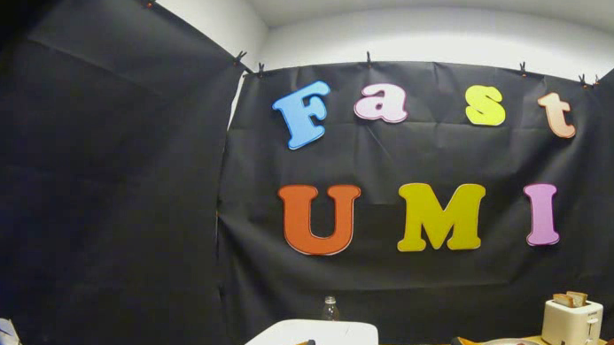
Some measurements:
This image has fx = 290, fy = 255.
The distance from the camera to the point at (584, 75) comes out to 35 in.
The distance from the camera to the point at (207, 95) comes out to 45 in.
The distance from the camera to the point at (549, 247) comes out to 29 in.
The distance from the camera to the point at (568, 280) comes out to 26 in.
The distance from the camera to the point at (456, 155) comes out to 38 in.
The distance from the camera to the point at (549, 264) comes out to 28 in.
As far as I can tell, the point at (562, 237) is 29 in from the camera.
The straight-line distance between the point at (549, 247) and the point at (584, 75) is 44 in.
